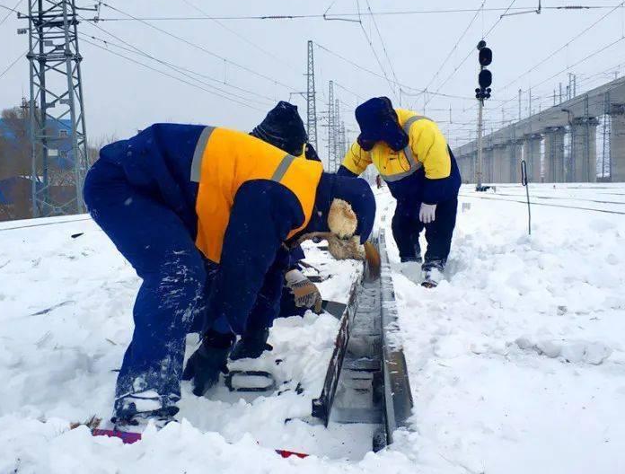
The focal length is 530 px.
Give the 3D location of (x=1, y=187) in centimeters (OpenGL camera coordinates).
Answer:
(-1818, 292, -3018)

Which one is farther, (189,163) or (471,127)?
(471,127)

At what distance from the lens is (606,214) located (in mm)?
7319

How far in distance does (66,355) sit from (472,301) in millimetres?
2703

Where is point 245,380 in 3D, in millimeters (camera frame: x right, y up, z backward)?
(-337, -715, -2658)

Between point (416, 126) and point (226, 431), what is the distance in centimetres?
345

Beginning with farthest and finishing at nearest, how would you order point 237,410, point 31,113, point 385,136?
point 31,113
point 385,136
point 237,410

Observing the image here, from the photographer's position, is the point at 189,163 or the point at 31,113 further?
the point at 31,113

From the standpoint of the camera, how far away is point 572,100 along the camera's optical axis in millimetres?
43530

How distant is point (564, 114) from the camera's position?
154 ft

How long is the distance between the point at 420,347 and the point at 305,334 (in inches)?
29.2

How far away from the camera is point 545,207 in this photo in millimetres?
9777

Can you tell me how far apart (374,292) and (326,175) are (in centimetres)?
236

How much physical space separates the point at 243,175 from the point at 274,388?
1054 millimetres

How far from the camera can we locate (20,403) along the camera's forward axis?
7.57 feet

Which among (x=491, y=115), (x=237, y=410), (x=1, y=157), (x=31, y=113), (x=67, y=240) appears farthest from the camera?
(x=491, y=115)

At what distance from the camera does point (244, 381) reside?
2.65 metres

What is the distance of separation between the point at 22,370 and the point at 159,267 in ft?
3.54

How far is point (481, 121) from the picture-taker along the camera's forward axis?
17321 mm

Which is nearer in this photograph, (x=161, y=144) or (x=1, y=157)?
(x=161, y=144)

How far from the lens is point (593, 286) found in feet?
12.4

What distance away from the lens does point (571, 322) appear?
124 inches

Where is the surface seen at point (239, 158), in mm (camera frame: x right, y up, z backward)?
(-323, 347, -2301)
